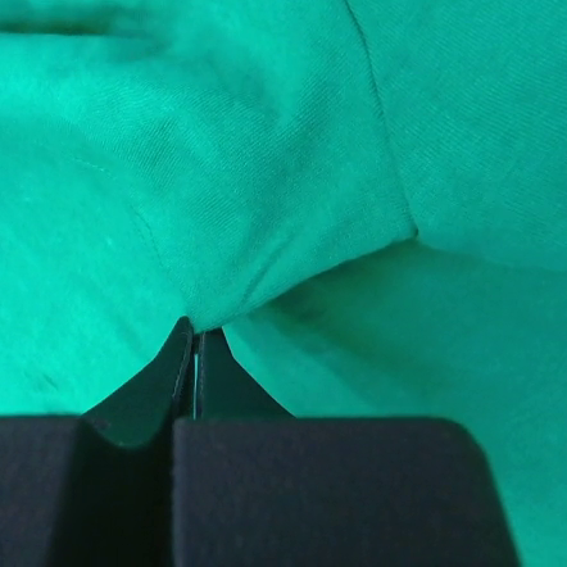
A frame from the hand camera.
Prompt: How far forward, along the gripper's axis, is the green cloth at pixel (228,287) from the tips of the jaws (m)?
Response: Roughly 0.007 metres

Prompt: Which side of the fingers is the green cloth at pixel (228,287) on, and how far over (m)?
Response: 0.008 metres to the right

